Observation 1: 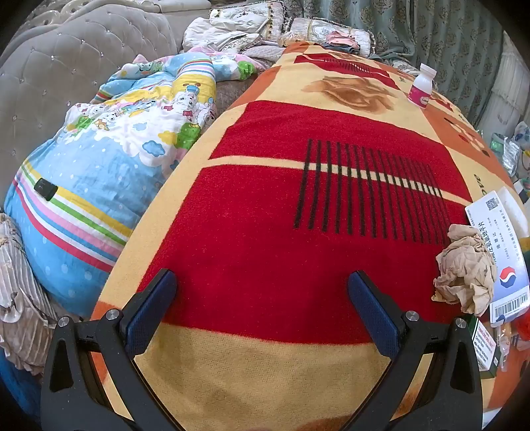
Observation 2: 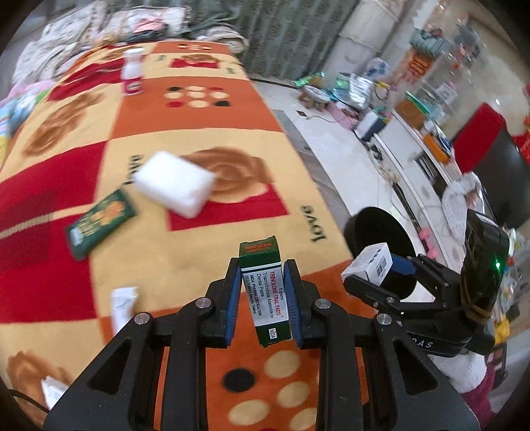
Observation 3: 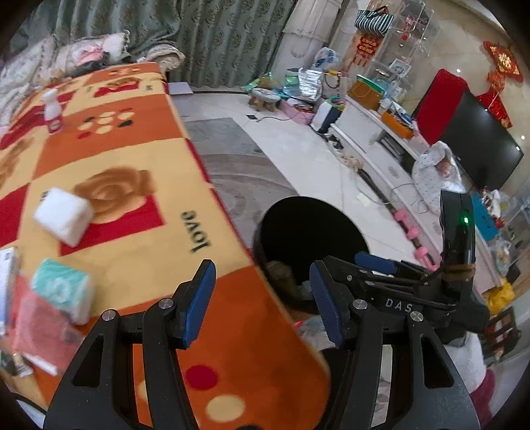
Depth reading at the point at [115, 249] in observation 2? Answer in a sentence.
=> The depth is 18.0 cm.
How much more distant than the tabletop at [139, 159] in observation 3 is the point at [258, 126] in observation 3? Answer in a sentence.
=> My estimate is 119.3 cm.
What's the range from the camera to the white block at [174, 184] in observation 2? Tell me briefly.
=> About 21.2 cm from the camera.
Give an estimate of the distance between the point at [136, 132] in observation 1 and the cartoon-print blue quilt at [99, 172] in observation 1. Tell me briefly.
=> Just about 13.0 cm.
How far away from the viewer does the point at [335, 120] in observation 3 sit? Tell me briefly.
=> Estimated at 160.5 cm.
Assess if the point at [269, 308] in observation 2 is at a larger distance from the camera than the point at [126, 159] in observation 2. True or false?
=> False
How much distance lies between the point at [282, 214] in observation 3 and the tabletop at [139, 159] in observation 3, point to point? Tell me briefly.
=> Approximately 26.0 cm.
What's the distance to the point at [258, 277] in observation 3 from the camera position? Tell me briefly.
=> 23.0 cm or so.
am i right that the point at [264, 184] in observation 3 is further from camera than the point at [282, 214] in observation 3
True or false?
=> True
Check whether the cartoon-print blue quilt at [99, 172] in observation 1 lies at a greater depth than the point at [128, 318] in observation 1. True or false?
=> True
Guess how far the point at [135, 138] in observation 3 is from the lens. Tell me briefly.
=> Approximately 30.8 cm.
